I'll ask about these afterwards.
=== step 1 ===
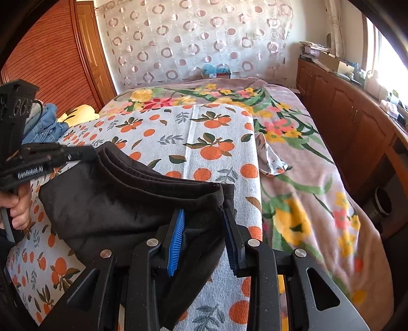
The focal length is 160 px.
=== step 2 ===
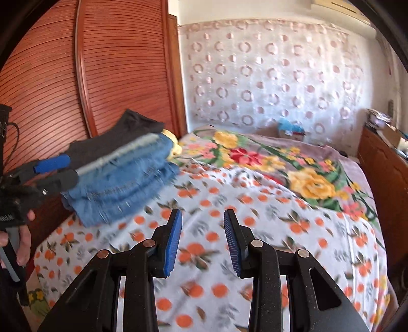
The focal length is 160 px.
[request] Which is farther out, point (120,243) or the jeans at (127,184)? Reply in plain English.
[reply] Between point (120,243) and the jeans at (127,184), the greater distance from the camera belongs to the jeans at (127,184).
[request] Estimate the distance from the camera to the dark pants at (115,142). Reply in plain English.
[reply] The depth at the dark pants at (115,142) is 28.6 centimeters.
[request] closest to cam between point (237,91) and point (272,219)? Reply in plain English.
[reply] Measured from the camera, the closer of point (237,91) and point (272,219) is point (272,219).
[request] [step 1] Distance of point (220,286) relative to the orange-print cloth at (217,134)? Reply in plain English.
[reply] The actual distance between the orange-print cloth at (217,134) and point (220,286) is close to 18.8 centimeters.
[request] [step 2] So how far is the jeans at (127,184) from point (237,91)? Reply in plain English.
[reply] In the real scene, the jeans at (127,184) and point (237,91) are separated by 181.6 centimeters, point to point.
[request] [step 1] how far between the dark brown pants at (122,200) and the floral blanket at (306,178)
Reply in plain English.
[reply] The vector from the dark brown pants at (122,200) to the floral blanket at (306,178) has a length of 53.4 centimeters.
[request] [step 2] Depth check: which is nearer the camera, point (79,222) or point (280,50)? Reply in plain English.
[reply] Between point (79,222) and point (280,50), the lens is nearest to point (79,222).
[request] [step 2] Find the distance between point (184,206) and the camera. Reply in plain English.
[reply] From the lens, point (184,206) is about 31.0 centimeters away.
